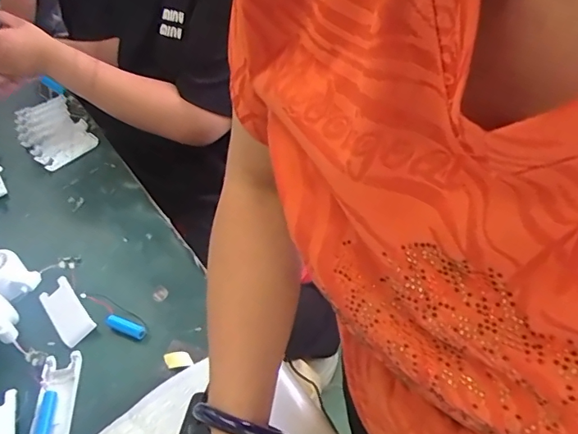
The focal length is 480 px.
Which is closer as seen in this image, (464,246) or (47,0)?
(464,246)

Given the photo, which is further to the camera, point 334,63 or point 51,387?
point 51,387

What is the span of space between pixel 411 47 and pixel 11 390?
20.42 inches

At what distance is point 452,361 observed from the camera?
0.711 ft

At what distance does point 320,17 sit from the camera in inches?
8.83

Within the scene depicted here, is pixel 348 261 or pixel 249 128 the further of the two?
pixel 249 128

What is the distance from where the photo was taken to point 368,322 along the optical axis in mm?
235

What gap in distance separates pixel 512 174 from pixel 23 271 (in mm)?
589

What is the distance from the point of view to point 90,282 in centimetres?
58.8

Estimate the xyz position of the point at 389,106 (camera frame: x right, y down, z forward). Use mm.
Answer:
(41, -45, 200)

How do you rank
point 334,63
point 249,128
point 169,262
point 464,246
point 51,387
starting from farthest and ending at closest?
1. point 169,262
2. point 51,387
3. point 249,128
4. point 334,63
5. point 464,246

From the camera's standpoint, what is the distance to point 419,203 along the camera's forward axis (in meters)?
0.211

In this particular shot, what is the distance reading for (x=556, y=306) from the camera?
0.182 metres

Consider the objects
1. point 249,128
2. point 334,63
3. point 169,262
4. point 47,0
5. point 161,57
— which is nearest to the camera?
point 334,63

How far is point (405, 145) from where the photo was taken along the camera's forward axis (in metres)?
0.205

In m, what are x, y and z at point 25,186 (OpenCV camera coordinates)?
(-0.451, -0.052, 0.792)

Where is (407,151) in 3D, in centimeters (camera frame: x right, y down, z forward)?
(5.0, -2.8, 20.6)

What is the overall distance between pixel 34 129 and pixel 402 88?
0.903m

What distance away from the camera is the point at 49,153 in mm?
839

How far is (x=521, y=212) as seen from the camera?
179mm

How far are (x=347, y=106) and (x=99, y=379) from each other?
0.431 metres

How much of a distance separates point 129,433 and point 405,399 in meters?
0.274

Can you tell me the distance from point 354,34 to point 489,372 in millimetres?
156
